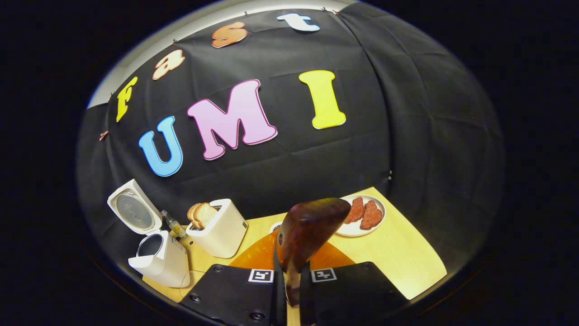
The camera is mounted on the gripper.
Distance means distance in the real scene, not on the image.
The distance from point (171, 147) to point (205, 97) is 32.3 cm.
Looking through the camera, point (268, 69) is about 48.3 cm away.
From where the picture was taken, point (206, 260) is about 36.0 cm away.
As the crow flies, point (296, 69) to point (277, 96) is 17.2 cm.
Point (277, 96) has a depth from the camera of 52.7 cm.
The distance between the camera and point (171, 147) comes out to 52.4 cm.
